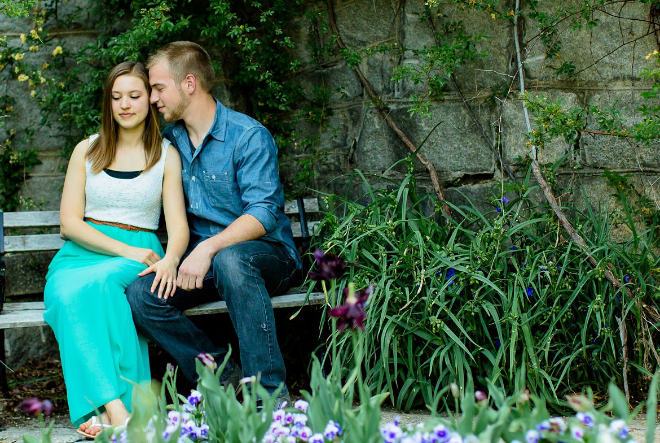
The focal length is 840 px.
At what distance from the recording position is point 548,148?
11.5ft

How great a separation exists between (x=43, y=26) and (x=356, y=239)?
1.87 metres

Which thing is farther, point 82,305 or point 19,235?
point 19,235

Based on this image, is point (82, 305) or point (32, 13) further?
point (32, 13)

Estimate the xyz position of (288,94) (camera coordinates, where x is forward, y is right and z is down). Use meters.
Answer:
(3.83, -0.19, -0.58)

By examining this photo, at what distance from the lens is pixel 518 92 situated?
3519 mm

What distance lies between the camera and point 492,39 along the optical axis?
3584mm

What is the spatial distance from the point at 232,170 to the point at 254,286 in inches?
21.8

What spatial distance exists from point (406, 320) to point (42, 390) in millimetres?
1624

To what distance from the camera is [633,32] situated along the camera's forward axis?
3.43 meters

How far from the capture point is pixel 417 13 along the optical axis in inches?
145

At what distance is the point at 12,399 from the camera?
3.37 metres

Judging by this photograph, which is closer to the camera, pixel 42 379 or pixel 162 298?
pixel 162 298

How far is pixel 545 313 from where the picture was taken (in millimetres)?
2959

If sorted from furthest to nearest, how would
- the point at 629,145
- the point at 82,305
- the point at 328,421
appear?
the point at 629,145, the point at 82,305, the point at 328,421

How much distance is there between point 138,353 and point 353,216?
0.98 m

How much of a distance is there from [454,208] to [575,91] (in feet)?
2.31

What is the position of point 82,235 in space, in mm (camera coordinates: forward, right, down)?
(3129, -936, 55)

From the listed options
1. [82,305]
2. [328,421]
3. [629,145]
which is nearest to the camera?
[328,421]

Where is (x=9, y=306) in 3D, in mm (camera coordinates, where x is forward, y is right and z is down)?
(3253, -1262, 336)

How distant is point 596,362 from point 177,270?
1504mm

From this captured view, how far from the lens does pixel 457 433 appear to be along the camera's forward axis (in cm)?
187

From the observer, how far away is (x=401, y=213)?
332 centimetres
